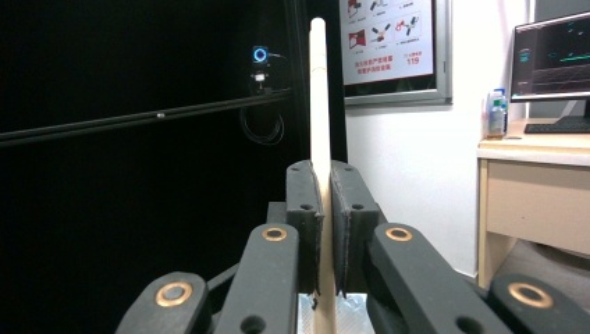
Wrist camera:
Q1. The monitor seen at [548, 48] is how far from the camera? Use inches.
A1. Approximately 52.9 in.

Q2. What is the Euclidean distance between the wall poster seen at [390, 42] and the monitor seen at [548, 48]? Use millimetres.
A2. I get 694 mm.

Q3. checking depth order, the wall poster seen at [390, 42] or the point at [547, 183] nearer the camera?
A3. The point at [547, 183] is closer.

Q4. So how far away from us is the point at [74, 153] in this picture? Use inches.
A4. Approximately 39.3 in.

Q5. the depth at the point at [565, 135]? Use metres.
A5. Roughly 1.217 m.

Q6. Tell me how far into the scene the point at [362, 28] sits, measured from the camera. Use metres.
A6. About 1.500 m.

